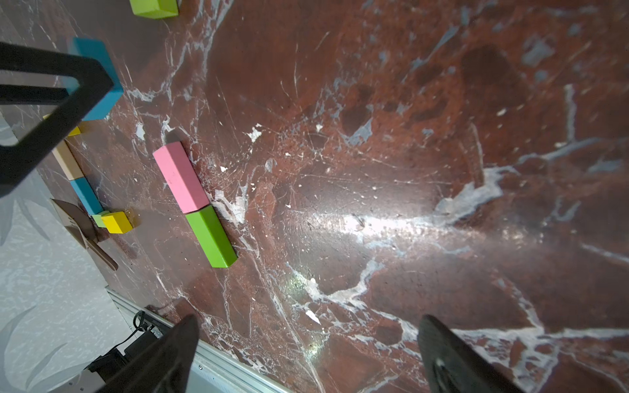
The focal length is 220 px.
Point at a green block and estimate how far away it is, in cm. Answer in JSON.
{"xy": [211, 236], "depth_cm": 21.4}
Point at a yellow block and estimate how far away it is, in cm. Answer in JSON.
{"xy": [118, 221], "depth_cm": 33.9}
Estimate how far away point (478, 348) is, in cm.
13.8
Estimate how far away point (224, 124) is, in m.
0.169
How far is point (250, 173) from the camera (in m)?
0.176
